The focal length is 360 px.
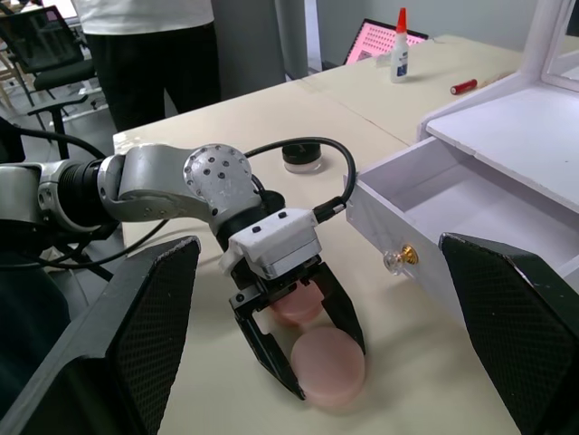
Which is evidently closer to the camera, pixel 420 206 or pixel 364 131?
pixel 420 206

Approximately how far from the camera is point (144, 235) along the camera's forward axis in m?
0.415

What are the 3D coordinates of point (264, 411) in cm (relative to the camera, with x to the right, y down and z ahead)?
(-1.8, 14.2, 25.3)

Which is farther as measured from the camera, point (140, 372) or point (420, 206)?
point (420, 206)

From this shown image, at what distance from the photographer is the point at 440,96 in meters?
0.623

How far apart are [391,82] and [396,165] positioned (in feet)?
1.582

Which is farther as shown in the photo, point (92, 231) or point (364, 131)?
point (364, 131)

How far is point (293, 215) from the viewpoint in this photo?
0.743ft

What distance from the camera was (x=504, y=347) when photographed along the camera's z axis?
0.245 ft

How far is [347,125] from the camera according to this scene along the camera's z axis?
1.914 feet

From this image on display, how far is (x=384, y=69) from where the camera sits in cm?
75.8

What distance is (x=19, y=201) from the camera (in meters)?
0.285

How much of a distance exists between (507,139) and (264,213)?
190 millimetres

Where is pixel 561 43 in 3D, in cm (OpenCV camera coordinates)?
(23.5, -14.5, 31.1)

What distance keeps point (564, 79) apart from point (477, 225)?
167 mm

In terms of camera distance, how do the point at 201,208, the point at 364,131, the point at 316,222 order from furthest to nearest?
the point at 364,131 → the point at 201,208 → the point at 316,222

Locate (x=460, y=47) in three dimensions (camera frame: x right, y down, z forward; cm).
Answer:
(37.7, -36.0, 79.1)

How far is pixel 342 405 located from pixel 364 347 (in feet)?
0.142

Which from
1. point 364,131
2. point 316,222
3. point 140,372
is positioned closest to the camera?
point 140,372

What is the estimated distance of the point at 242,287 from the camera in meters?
0.268

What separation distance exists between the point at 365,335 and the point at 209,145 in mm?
199

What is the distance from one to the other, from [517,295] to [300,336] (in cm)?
22.3

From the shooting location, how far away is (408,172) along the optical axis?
0.290 meters
